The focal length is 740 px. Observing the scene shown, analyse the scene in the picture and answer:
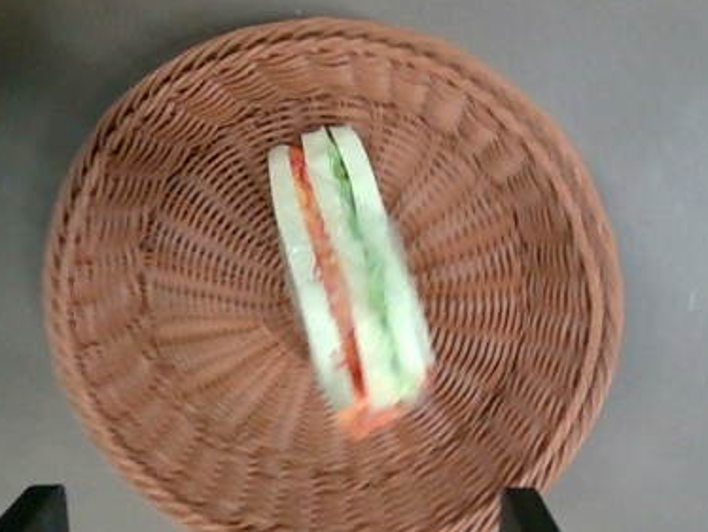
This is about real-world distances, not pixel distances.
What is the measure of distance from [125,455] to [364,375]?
17.2 centimetres

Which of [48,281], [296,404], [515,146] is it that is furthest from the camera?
[296,404]

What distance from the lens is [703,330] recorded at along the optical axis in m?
0.41

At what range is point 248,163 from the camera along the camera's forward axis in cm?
39.2

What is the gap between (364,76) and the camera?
14.02 inches

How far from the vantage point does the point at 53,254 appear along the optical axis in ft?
1.22

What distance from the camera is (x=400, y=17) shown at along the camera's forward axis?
1.246 feet

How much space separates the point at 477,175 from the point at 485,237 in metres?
0.03

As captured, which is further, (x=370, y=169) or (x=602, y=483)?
(x=602, y=483)

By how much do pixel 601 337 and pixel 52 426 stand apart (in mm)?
334

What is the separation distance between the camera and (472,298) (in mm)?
399

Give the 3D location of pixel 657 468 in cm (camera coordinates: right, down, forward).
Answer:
(17.9, 11.9, 43.5)

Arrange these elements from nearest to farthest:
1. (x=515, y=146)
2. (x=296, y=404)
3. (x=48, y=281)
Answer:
(x=515, y=146) → (x=48, y=281) → (x=296, y=404)

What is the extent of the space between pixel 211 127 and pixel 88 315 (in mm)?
120

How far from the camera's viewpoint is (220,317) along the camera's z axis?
41.4 centimetres

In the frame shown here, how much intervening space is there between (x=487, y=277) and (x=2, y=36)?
29.6cm

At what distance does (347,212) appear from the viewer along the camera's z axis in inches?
13.37

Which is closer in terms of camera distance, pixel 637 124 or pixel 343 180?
pixel 343 180

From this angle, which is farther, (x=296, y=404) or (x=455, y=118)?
(x=296, y=404)

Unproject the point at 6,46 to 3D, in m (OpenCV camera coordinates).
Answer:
(-0.192, -0.121, 0.400)

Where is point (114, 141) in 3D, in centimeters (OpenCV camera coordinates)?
(-11.6, -6.0, 35.2)

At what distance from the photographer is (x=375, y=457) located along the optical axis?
0.43 meters

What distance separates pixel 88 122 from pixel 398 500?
27.5cm
